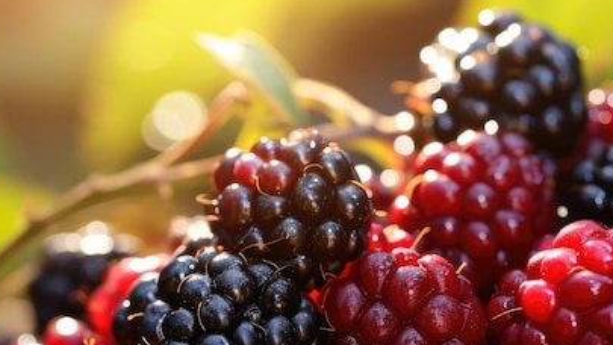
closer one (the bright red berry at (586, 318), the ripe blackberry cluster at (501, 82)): bright red berry
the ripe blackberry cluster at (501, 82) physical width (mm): 21
